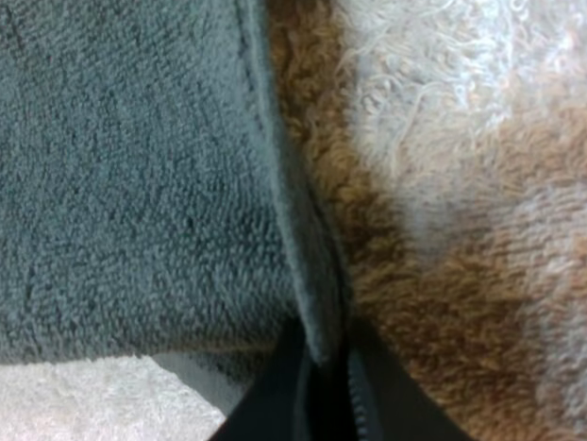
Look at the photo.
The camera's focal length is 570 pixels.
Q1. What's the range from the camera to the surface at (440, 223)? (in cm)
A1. Depth: 11.4 centimeters.

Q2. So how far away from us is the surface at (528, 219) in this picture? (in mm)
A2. Somewhere near 106 millimeters.

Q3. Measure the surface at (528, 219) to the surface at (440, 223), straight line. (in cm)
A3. That's roughly 1.6 centimeters.

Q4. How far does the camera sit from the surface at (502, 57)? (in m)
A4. Looks like 0.103 meters.

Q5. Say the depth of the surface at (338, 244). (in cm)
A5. Its depth is about 12.1 centimeters.

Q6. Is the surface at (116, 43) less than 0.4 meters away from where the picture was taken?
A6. Yes.

